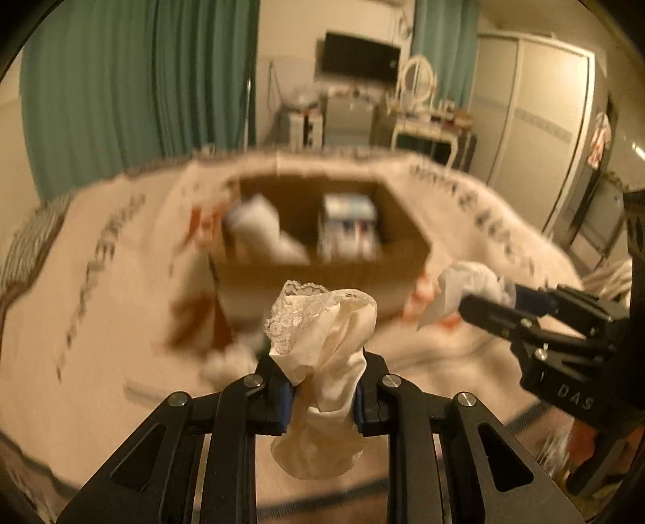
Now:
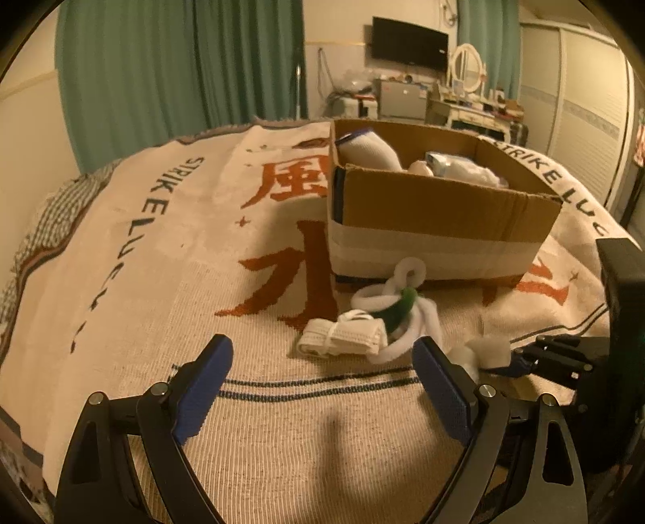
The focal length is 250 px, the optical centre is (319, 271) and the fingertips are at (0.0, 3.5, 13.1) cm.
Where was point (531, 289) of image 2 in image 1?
[414, 319]
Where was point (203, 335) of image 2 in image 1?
[145, 362]
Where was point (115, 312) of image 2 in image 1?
[85, 348]
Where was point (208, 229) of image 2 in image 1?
[146, 277]
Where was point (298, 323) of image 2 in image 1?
[206, 352]
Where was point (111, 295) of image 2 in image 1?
[80, 335]
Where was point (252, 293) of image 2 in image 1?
[176, 329]
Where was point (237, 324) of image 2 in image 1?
[166, 354]
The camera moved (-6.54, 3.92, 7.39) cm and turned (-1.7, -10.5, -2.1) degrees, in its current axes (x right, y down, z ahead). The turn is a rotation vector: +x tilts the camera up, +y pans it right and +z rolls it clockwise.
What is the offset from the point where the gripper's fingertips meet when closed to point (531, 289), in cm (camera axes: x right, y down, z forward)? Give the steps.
In image 1: (414, 319)
Lens distortion: too large to triangulate
Estimated depth ≈ 20.3 cm
Right of the camera ≈ 23.7 cm
Down from the camera ≈ 2.0 cm
From the fingertips = (right, down, depth) − fingertips = (23.7, 2.0, 20.3) − (0.0, 3.5, 13.1) = (23.7, -1.5, 7.2) cm
Between the fingers? no
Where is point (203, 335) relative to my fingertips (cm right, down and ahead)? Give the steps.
In image 1: (145, 362)
Lens distortion: too large to triangulate
Estimated depth ≈ 16.7 cm
Right of the camera ≈ -8.6 cm
Down from the camera ≈ 4.7 cm
From the fingertips = (right, down, depth) − fingertips = (-8.6, 4.7, 16.7) − (0.0, 3.5, 13.1) = (-8.6, 1.2, 3.6) cm
Between the fingers? no
